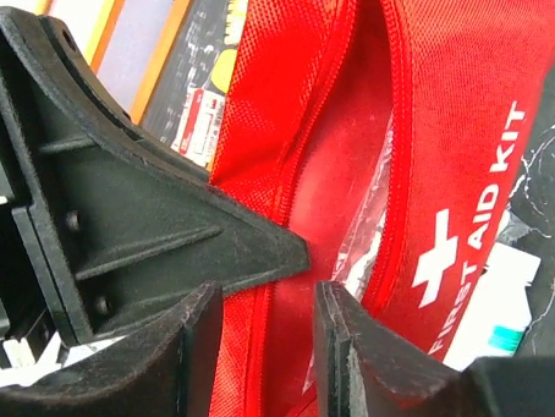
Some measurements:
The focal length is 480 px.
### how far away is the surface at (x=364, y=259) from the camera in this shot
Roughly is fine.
171 millimetres, roughly.

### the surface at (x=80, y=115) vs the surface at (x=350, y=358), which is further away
The surface at (x=80, y=115) is more distant.

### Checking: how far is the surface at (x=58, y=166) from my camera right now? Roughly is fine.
About 147 millimetres from the camera.

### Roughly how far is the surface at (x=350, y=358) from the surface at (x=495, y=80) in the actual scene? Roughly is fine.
Best guess: 115 millimetres.

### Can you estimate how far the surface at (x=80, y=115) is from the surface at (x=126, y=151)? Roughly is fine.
They're about 16 millimetres apart.

